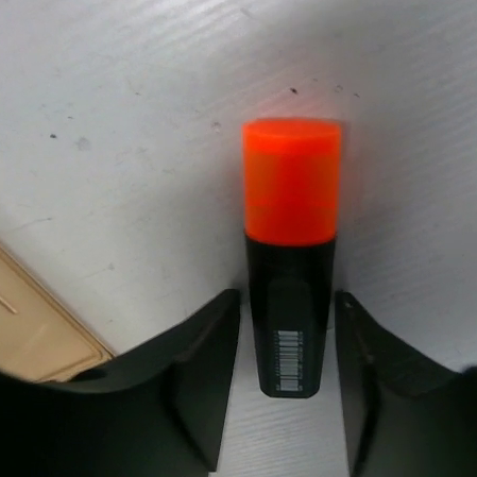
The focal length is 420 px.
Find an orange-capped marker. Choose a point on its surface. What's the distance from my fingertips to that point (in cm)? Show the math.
Where the fingertips would meet: pixel (286, 299), depth ≈ 14.9 cm
Orange-capped marker: pixel (291, 153), depth ≈ 10.8 cm
Ahead = object depth - fingertip depth = 10.8 - 14.9 = -4.1 cm
Right of the fingertips ≈ 0.3 cm
Down from the fingertips ≈ -4.2 cm
Straight-line distance = √(ahead² + right² + down²) = √((-4.1)² + 0.3² + (-4.2)²) = 5.9 cm
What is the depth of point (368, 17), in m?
0.104
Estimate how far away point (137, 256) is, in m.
0.144
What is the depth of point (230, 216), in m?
0.135
